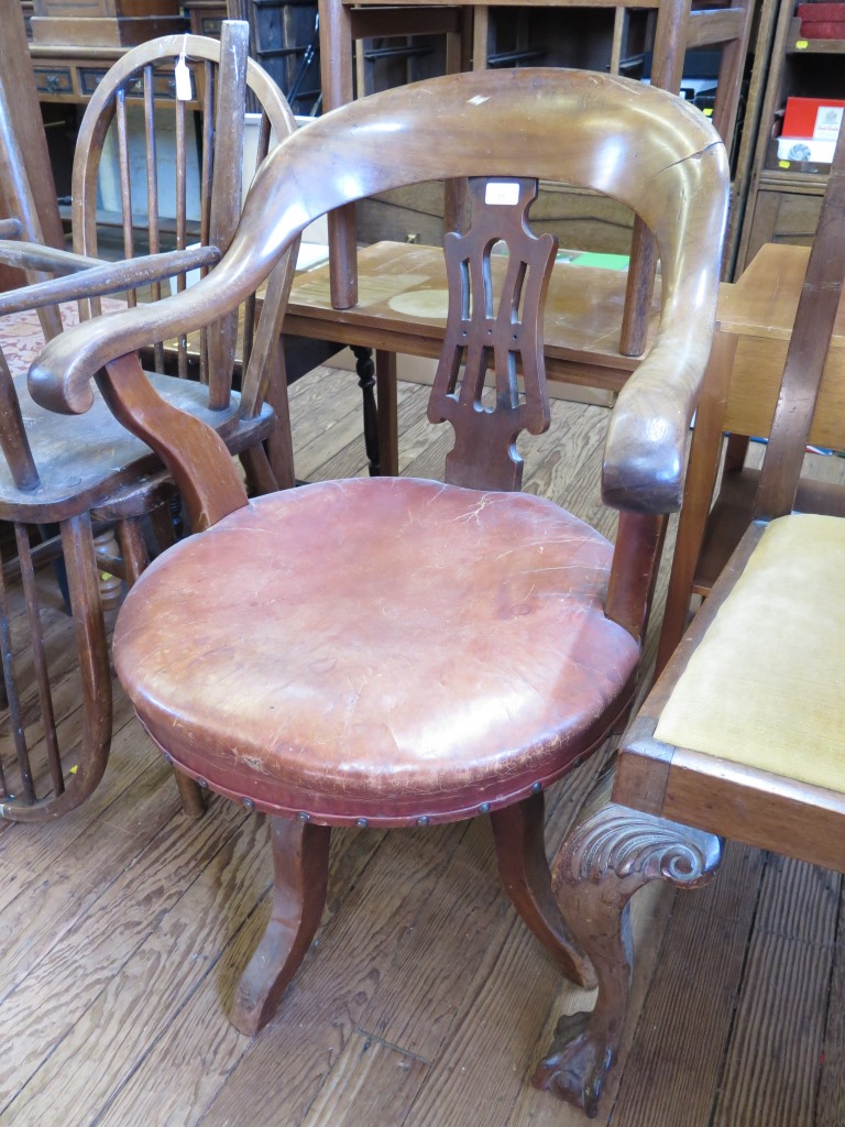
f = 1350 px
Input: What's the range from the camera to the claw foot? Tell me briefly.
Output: It's about 1.2 m away.
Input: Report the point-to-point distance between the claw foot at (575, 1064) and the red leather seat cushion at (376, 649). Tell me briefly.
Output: Just about 0.4 m.
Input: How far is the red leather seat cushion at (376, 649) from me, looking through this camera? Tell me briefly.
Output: 1.1 m from the camera.
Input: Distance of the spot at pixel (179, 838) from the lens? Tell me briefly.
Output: It's 1.5 m away.
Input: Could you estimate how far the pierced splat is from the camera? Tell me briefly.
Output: Maybe 1.3 m.
